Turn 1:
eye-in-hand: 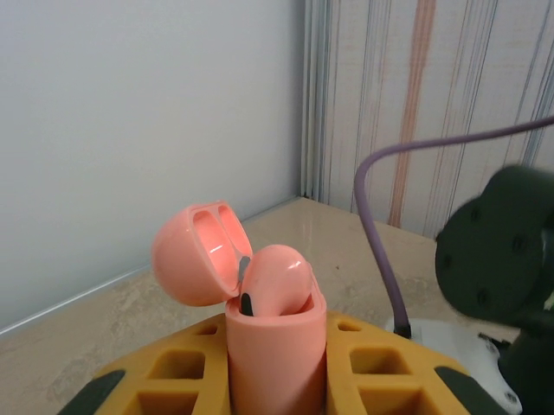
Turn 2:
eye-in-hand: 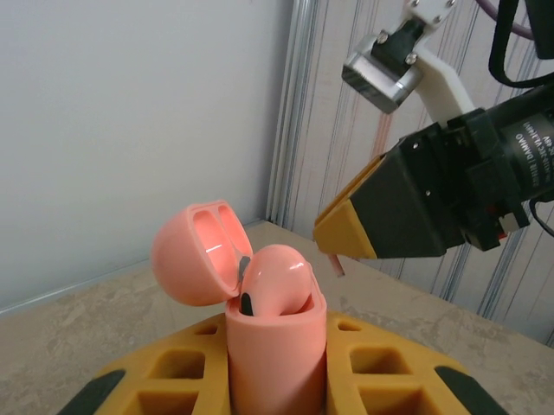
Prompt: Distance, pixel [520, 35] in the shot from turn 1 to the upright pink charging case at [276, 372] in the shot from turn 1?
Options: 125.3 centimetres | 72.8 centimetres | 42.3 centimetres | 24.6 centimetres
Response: 72.8 centimetres

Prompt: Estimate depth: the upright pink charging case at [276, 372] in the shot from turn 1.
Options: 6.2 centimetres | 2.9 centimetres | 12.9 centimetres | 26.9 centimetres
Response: 6.2 centimetres

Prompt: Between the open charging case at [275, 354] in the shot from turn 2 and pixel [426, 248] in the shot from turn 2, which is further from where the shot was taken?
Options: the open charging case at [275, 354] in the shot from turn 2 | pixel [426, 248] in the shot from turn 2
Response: pixel [426, 248] in the shot from turn 2

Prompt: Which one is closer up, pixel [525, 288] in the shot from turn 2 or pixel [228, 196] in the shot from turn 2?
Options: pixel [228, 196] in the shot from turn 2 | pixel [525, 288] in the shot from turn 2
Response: pixel [525, 288] in the shot from turn 2

